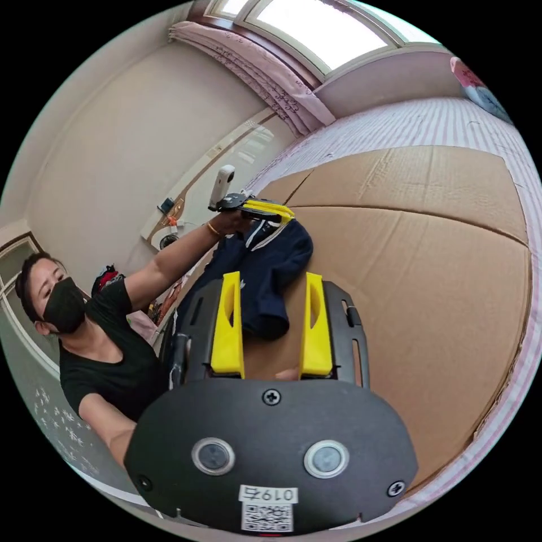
Prompt: please estimate depth for the spot at (192, 198)
Answer in meters.
Response: 1.475

Prompt: Find the distance between the spot at (272, 175) and the spot at (377, 161). Answer in meters.
Response: 1.106

Prompt: Estimate how far from the lens the spot at (298, 316) is. Answer in meters.
Response: 0.250

Prompt: Guess how far the spot at (367, 236) is from the lens. Answer in meters.
Response: 0.238

Prompt: how far away is the spot at (265, 135) from the camera in this shot
Answer in meters.
Response: 1.523

Prompt: Find the depth of the spot at (202, 352). Answer in meters.
Response: 0.063

Prompt: quick check: the spot at (272, 175) or the spot at (377, 161) closer to cam?
Response: spot at (377, 161)

